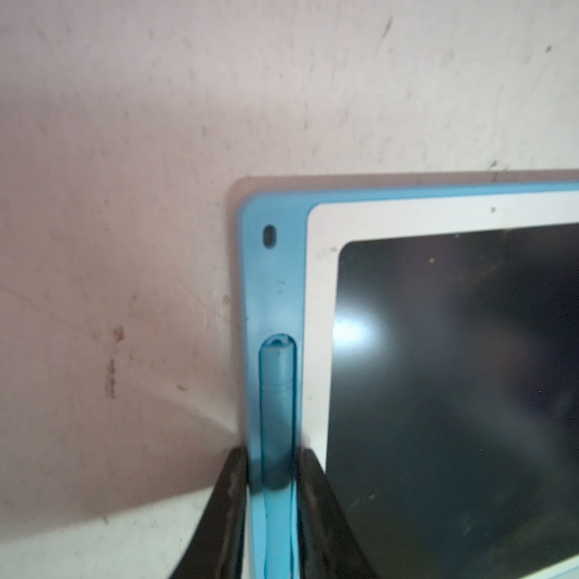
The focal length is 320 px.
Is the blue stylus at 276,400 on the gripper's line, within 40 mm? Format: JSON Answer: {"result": true}
